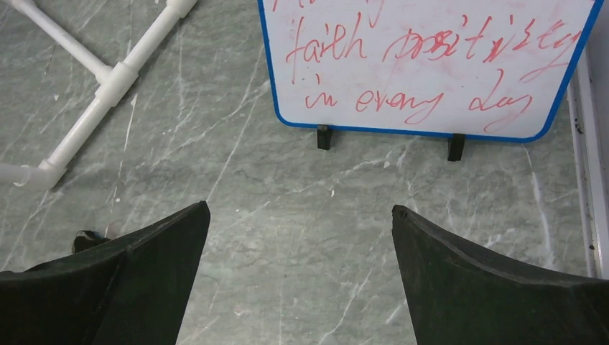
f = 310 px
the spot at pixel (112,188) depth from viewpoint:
47.7 cm
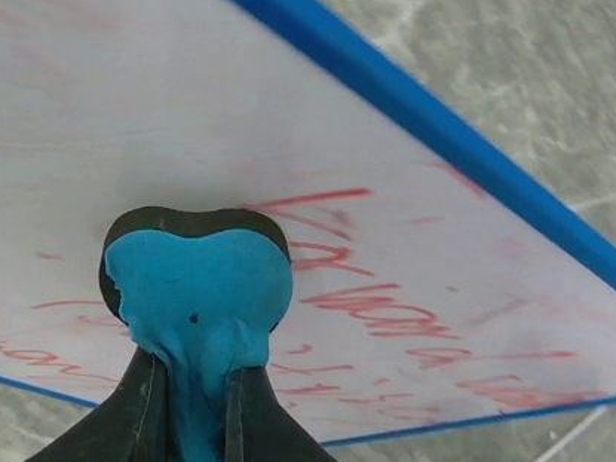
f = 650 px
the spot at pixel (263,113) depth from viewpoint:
11.4 cm
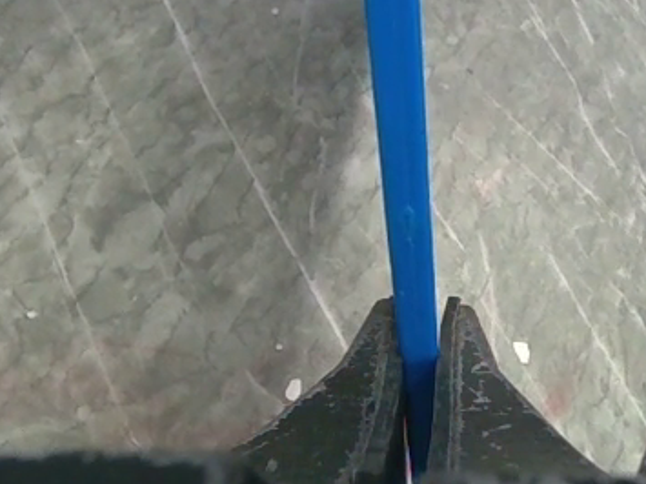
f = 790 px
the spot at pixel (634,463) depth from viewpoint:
32.1 cm
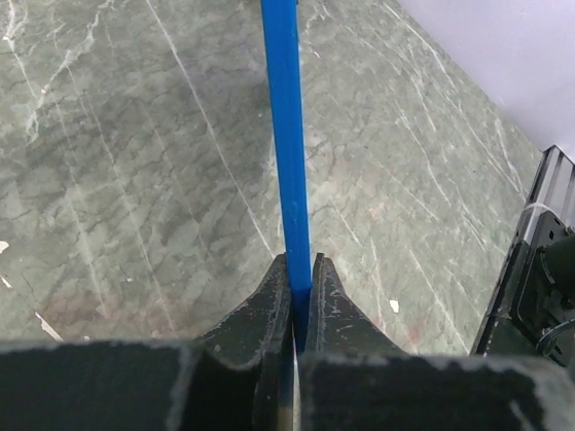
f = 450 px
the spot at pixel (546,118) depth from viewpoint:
62.0 cm
